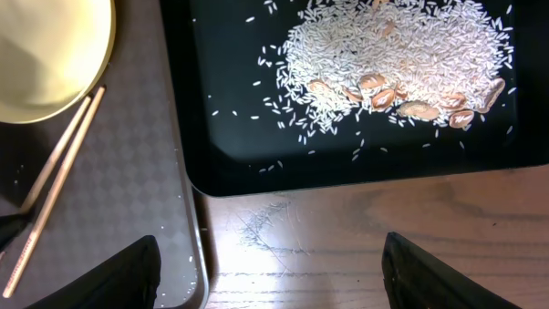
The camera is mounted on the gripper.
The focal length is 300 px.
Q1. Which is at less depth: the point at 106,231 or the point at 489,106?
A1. The point at 489,106

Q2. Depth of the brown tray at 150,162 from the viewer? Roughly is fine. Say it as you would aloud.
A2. Two hundred sixty-five millimetres

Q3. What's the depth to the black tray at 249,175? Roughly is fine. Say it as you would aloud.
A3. Two hundred fifty-nine millimetres

